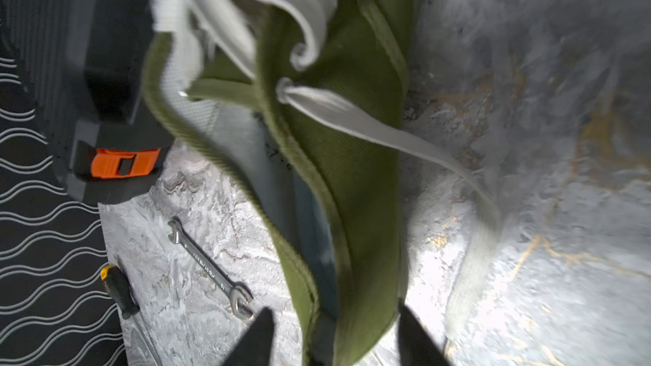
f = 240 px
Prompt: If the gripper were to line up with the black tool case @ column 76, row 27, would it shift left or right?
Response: Left.

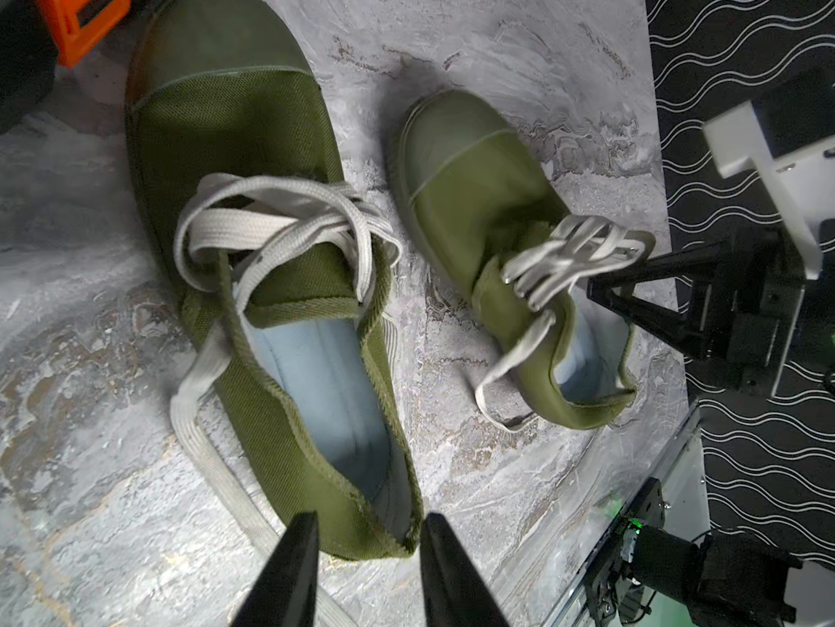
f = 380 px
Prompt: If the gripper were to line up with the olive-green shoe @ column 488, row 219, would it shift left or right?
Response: Right.

